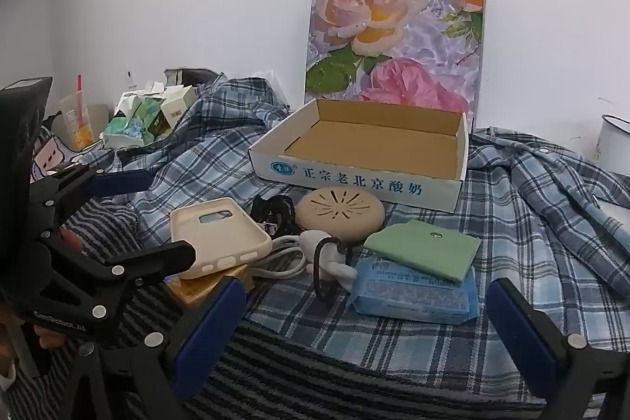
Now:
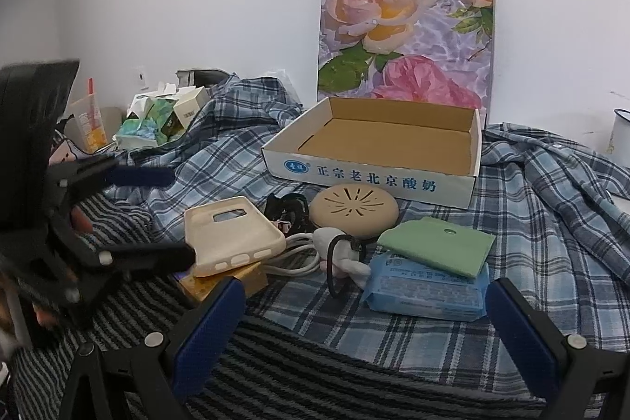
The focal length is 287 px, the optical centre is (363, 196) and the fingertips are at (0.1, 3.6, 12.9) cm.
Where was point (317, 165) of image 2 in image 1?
[303, 167]
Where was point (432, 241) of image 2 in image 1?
[418, 245]
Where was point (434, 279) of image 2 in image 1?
[421, 282]
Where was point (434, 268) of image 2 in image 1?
[421, 271]
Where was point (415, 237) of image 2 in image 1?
[401, 240]
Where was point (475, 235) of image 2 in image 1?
[462, 238]
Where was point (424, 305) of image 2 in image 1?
[410, 308]
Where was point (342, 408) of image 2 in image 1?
[330, 411]
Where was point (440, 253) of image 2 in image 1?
[427, 256]
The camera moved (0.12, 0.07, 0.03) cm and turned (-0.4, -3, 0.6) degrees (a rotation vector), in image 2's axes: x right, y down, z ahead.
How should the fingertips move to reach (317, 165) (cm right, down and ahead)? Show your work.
In image 1: (303, 167)
Lens distortion: small
Without the rotation = (303, 167) rotated by (0.4, 3, -0.6) degrees = (318, 166)
Shift in x = 318 - 317 = 1 px, too small to triangulate
Estimated depth: about 29.9 cm
Right of the camera = (x - centre x) * depth / focal length = (317 - 363) * 29.9 / 287 = -4.8 cm
Down from the camera = (y - centre y) * depth / focal length = (165 - 196) * 29.9 / 287 = -3.2 cm
Offset = (right, down, depth) - fingertips = (-4.8, -3.2, 29.9) - (0.1, 3.6, 12.9) = (-4.9, -6.8, 17.0) cm
Would the fingertips close on that exact spot? no
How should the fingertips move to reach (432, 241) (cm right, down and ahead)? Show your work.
In image 1: (418, 245)
Lens distortion: small
Without the rotation = (418, 245) rotated by (0.4, 3, -0.6) degrees = (434, 243)
Shift in x = 434 - 432 = 2 px, too small to triangulate
Estimated depth: about 19.2 cm
Right of the camera = (x - centre x) * depth / focal length = (432 - 363) * 19.2 / 287 = 4.6 cm
Down from the camera = (y - centre y) * depth / focal length = (241 - 196) * 19.2 / 287 = 3.0 cm
Offset = (right, down, depth) - fingertips = (4.6, 3.0, 19.2) - (0.1, 3.6, 12.9) = (4.5, -0.6, 6.3) cm
Would the fingertips close on that exact spot? no
